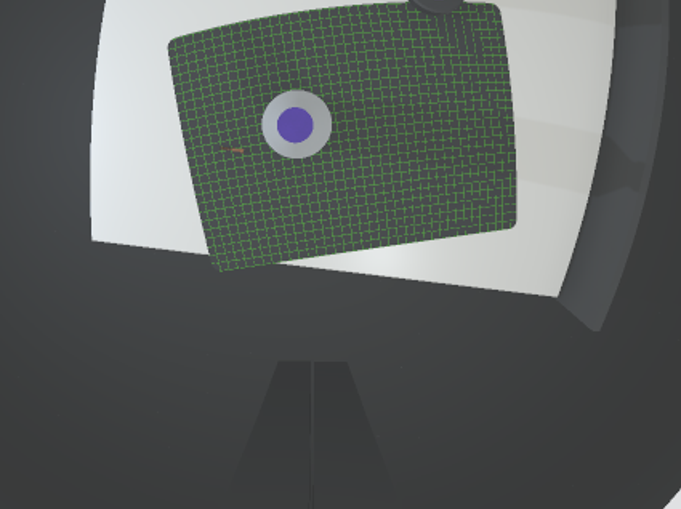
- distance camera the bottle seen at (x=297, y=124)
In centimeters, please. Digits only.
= 30.6
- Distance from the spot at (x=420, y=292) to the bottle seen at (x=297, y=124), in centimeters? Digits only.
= 116.7
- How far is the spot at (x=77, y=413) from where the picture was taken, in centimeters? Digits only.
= 149.0
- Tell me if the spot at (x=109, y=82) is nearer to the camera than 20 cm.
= no
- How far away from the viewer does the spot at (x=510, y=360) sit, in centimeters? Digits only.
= 155.7
